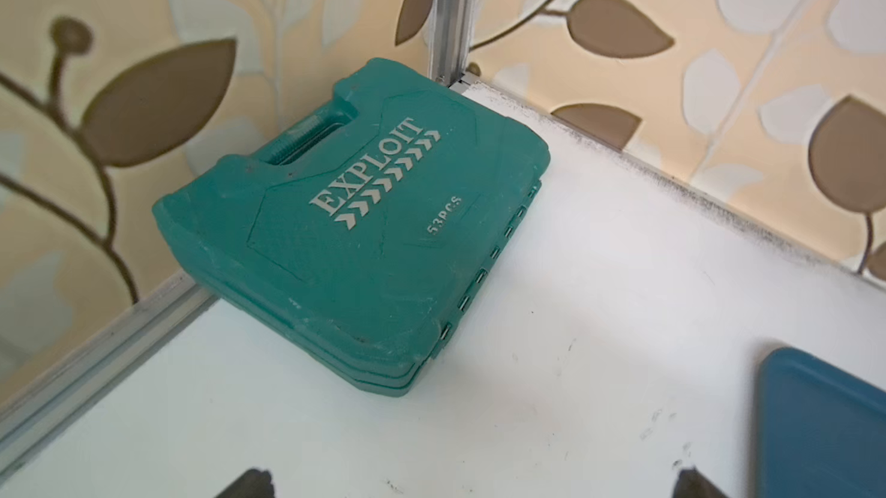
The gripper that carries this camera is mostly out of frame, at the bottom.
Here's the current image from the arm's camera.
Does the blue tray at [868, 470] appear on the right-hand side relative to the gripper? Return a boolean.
True
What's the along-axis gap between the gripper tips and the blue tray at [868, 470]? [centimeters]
Approximately 12.3 cm
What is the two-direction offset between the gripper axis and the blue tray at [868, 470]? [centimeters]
Right by 27.3 cm, down by 15.7 cm
